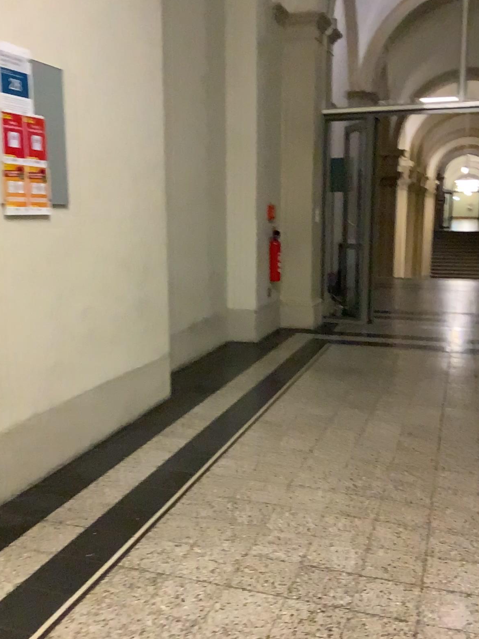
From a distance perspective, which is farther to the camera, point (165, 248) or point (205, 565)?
point (165, 248)

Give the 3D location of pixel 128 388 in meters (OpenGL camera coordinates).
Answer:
(-0.63, -0.40, -3.68)

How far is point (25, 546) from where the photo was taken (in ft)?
7.63

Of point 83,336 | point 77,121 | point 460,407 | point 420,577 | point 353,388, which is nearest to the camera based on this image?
point 420,577

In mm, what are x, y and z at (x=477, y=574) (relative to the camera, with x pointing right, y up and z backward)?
(802, -855, -2159)

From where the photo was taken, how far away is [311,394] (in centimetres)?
419

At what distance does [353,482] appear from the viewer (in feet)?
9.44

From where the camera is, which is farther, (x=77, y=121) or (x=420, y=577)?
(x=77, y=121)

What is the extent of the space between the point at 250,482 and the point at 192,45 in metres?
3.51

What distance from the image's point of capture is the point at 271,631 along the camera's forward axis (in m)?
1.87

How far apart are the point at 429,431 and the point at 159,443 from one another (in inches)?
58.0

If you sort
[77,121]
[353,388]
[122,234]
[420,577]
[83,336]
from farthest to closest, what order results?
[353,388] > [122,234] > [83,336] > [77,121] > [420,577]

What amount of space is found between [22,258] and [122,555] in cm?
128

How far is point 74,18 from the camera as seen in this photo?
9.70 ft

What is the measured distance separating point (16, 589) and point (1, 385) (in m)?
0.88

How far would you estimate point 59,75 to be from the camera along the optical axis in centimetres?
285

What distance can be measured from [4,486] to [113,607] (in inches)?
38.0

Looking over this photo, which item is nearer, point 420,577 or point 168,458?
point 420,577

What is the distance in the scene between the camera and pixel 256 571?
2180mm

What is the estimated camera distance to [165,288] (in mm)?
4044

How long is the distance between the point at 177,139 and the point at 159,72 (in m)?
0.56

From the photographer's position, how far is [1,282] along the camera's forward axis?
8.59 feet

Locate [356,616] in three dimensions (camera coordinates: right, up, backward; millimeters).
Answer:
(352, -892, -1937)
